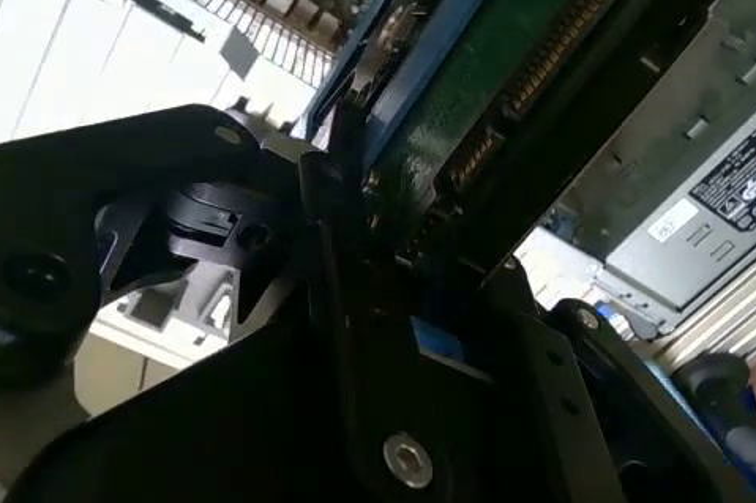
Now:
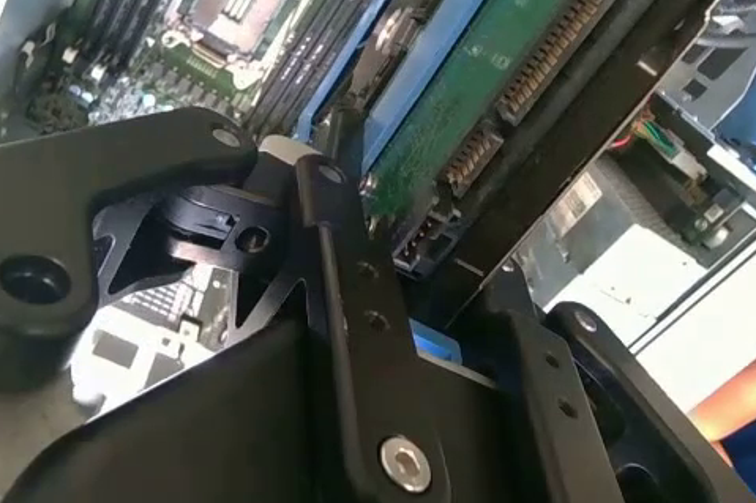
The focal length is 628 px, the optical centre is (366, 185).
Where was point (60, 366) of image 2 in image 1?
on the gripper
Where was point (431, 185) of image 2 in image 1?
moved
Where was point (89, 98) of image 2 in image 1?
out of view
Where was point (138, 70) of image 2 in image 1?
out of view
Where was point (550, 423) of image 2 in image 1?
on the gripper
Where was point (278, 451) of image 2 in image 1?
on the gripper
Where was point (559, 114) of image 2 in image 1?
moved
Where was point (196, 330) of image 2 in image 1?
hidden
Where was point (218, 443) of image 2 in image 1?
on the gripper
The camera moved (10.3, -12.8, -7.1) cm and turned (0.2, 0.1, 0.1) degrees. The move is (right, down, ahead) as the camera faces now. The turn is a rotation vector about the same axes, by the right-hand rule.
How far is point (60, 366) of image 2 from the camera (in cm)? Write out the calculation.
In image 1: it moves with the camera, so can't triangulate
Depth ≈ 6.8 cm
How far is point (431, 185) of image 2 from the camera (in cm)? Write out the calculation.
In image 1: it moved, so can't triangulate
Depth ≈ 11.5 cm
